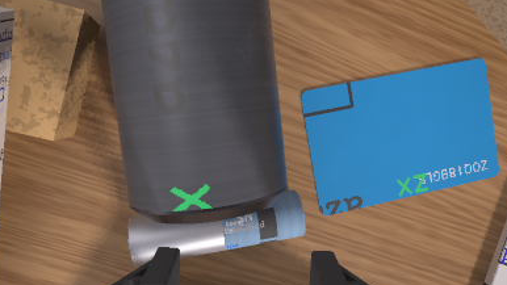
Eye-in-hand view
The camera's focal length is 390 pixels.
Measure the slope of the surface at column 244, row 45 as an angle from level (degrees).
31

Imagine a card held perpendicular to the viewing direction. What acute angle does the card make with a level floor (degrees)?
11

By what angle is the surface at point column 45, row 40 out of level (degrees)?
0

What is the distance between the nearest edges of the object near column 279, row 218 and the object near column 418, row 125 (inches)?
0.4

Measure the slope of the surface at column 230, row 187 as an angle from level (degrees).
10

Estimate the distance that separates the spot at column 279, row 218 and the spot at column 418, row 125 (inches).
3.0

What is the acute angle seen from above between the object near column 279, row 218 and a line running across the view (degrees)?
7

